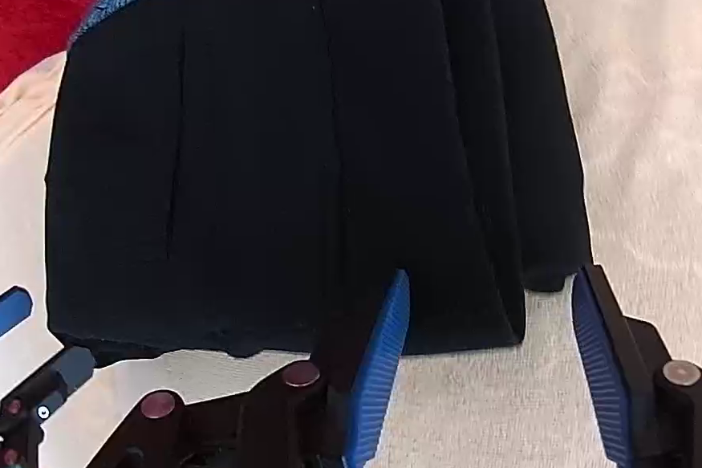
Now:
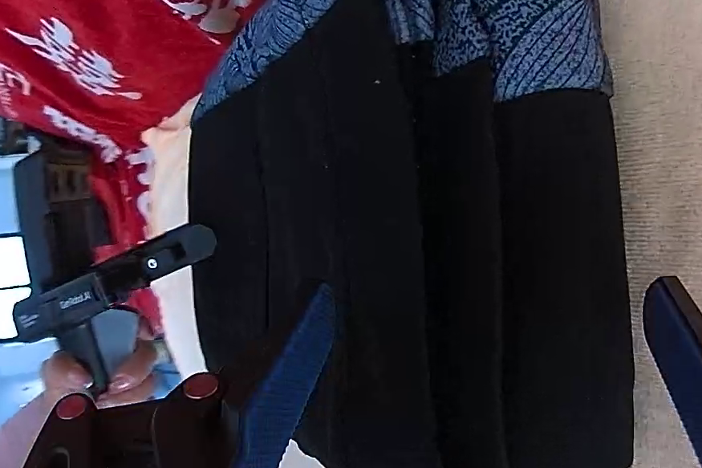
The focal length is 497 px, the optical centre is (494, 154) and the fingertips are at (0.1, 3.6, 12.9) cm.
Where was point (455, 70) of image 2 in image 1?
out of view
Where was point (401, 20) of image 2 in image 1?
out of view
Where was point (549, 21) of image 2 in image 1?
out of view
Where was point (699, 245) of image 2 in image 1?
[607, 88]
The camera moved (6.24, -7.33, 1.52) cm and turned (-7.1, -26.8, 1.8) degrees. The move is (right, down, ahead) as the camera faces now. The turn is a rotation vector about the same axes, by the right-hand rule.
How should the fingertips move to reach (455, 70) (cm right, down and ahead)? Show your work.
Match in image 1: out of view, so can't triangulate
Estimated depth ≈ 14.8 cm
Right of the camera = (x − centre x) × depth ÷ focal length = (455 − 494) × 14.8 ÷ 497 = -1.2 cm
Down from the camera = (y − centre y) × depth ÷ focal length = (70 − 154) × 14.8 ÷ 497 = -2.5 cm
From the fingertips = (right, down, depth) − fingertips = (-1.2, -2.5, 14.8) − (0.1, 3.6, 12.9) = (-1.3, -6.1, 1.9) cm
If I closed now, would that point be between the fingertips? no
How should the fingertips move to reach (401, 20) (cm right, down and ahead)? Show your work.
Match in image 1: out of view, so can't triangulate
Estimated depth ≈ 14.6 cm
Right of the camera ≈ -2.8 cm
Down from the camera ≈ -4.1 cm
From the fingertips = (right, down, depth) − fingertips = (-2.8, -4.1, 14.6) − (0.1, 3.6, 12.9) = (-2.9, -7.7, 1.7) cm
If I closed now, would that point be between the fingertips? no
